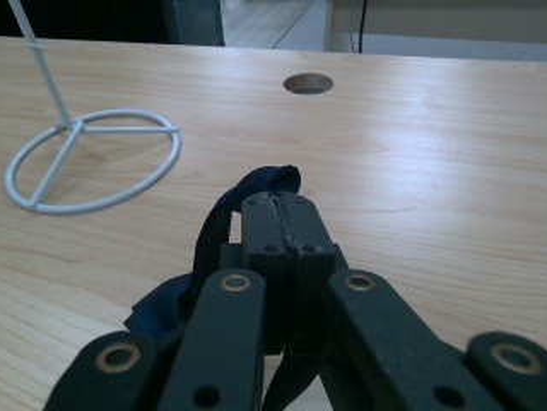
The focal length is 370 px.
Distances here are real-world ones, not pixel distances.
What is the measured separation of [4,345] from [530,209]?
0.301 m

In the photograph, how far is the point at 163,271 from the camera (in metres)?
0.205

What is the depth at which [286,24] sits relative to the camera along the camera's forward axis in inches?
95.87

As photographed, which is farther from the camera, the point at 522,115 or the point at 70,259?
the point at 522,115

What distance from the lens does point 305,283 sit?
0.262 ft

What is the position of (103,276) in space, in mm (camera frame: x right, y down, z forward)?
(-96, 40, 203)

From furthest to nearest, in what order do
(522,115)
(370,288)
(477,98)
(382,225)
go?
(477,98) > (522,115) > (382,225) > (370,288)

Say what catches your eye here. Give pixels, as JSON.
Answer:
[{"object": "strap", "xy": [265, 182]}]

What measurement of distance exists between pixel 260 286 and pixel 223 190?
18.9 cm

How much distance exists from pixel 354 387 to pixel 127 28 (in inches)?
57.91

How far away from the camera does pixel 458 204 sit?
9.42 inches

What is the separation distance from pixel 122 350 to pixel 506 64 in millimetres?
453

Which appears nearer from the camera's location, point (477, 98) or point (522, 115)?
point (522, 115)

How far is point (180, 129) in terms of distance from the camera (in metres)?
0.317

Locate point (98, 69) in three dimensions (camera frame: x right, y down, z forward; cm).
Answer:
(-20.8, -16.1, 42.4)

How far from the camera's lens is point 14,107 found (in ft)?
1.188

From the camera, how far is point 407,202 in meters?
0.241

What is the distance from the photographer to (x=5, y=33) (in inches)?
46.67
